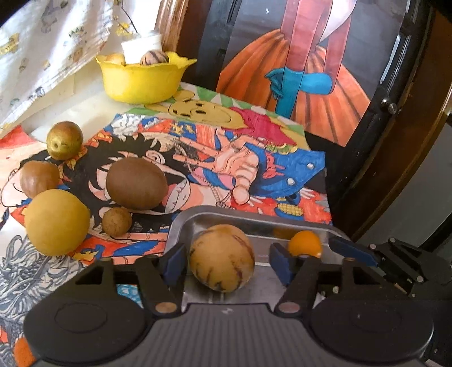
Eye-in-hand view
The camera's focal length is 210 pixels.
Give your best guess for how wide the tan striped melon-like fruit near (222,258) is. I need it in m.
0.049 m.
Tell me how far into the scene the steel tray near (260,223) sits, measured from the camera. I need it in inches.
8.2 in.
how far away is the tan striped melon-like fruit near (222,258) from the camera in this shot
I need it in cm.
13.8 cm.
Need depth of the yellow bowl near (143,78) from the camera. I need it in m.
0.310 m.
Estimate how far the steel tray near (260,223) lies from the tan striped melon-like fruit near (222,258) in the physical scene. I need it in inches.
3.2 in.
